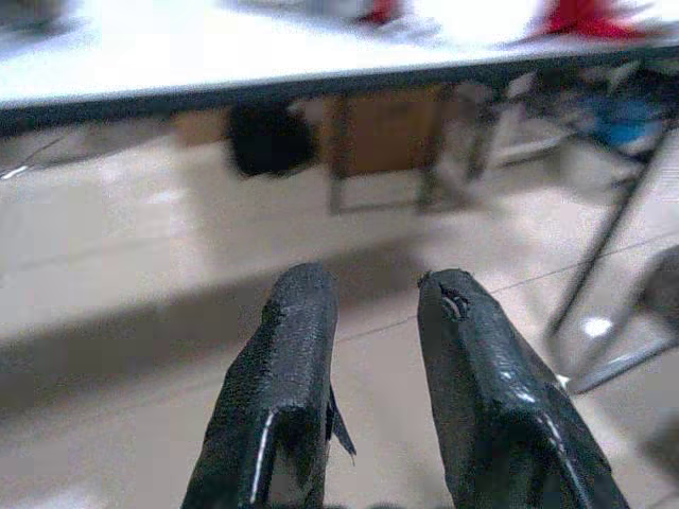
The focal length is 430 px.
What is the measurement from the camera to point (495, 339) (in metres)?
0.067

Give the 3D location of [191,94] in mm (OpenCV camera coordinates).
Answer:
(-120, -131, 343)

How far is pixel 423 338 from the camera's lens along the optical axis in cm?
9.4

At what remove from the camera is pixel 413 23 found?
1.540 feet

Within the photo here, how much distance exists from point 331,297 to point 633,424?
109.4 cm

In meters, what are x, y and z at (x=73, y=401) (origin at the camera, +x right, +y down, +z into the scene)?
(-0.539, 0.292, 0.865)

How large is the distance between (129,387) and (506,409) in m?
0.987

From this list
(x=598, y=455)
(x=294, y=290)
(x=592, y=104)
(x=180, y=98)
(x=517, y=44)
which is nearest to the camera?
(x=598, y=455)

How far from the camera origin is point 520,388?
60 millimetres

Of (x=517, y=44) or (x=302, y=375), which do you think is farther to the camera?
(x=517, y=44)

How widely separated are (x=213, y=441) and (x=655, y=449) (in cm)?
111.4

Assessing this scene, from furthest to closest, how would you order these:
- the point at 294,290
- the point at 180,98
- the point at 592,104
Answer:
the point at 592,104, the point at 180,98, the point at 294,290

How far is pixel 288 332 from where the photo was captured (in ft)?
0.230

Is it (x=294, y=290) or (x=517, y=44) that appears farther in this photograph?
(x=517, y=44)

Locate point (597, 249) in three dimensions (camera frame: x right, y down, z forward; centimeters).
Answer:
(53.1, -1.6, 87.8)

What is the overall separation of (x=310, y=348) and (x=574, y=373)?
3.603 feet

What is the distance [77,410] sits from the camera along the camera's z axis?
853 millimetres

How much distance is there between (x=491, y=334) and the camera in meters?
0.068

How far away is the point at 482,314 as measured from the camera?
73mm

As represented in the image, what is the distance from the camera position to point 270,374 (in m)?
0.063

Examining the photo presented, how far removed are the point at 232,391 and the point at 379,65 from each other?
1.380 feet

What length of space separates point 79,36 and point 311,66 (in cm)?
23.3

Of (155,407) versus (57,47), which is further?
(155,407)
